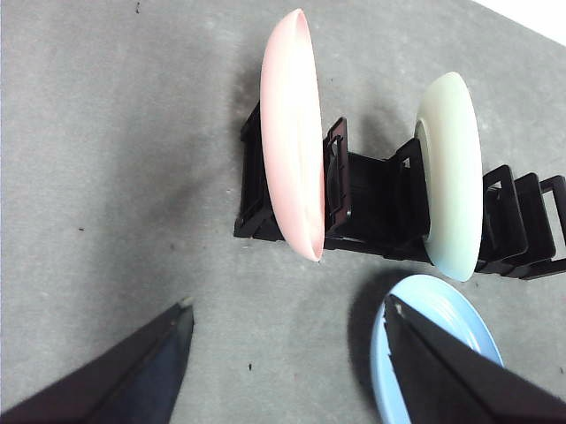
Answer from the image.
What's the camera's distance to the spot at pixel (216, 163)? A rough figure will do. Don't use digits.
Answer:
Forty centimetres
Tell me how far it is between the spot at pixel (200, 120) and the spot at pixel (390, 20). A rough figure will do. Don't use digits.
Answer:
Thirty-six centimetres
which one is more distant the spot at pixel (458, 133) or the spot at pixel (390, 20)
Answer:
The spot at pixel (390, 20)
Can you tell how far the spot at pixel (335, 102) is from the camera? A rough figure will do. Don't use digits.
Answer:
Fifty centimetres
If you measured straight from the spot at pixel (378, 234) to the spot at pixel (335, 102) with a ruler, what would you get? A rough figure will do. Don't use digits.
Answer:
Eighteen centimetres
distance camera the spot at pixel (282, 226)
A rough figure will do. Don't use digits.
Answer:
Twenty-nine centimetres
